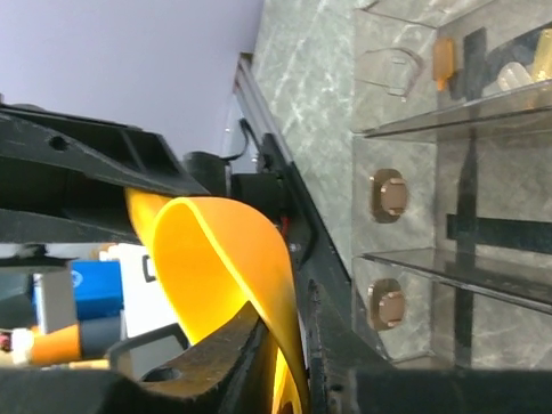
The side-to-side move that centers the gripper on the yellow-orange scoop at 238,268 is 1.3 centimeters left.
